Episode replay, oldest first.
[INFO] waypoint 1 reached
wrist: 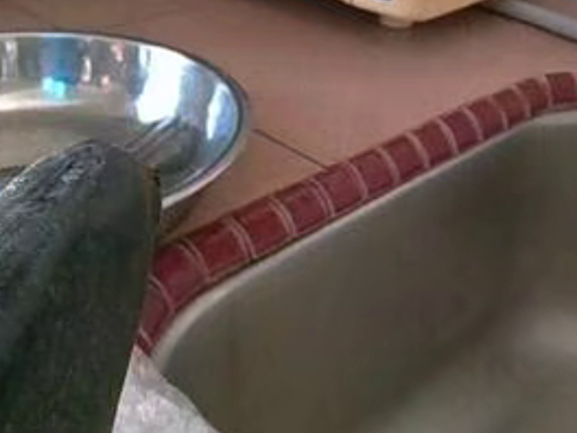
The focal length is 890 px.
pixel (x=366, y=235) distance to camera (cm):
34.4
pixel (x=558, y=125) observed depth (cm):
40.7
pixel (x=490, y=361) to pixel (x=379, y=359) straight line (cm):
8.6
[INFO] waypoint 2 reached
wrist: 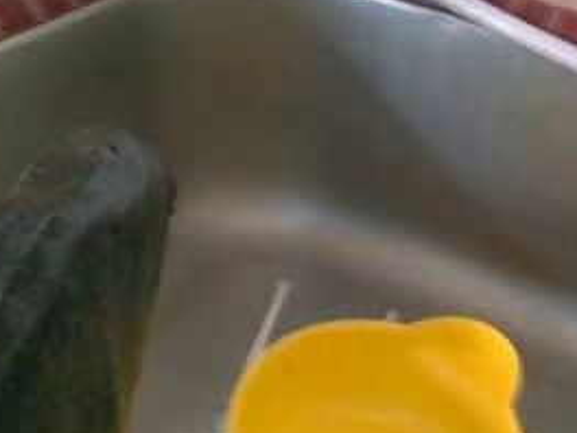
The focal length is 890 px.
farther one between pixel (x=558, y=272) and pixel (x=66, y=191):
pixel (x=558, y=272)
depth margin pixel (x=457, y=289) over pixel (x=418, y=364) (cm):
7.0
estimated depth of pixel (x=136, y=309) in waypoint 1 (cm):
9.5
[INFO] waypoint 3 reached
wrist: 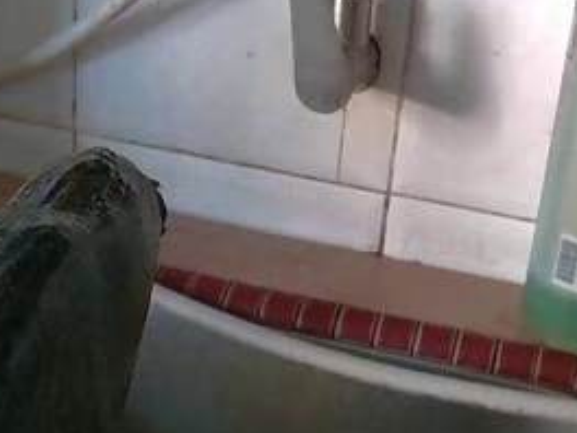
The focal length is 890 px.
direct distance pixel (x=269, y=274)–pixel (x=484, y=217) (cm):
11.8
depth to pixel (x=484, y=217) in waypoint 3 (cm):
46.8
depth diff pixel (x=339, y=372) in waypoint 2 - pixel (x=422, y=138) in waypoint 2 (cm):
-5.5
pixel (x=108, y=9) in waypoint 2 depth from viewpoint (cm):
37.0
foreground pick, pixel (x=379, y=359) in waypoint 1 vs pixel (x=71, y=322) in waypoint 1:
pixel (x=71, y=322) in waypoint 1
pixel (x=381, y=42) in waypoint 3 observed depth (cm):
44.9
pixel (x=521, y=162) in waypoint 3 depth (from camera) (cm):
45.2
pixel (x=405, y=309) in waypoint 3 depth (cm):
44.2
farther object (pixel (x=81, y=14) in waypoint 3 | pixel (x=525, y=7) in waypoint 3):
pixel (x=81, y=14) in waypoint 3
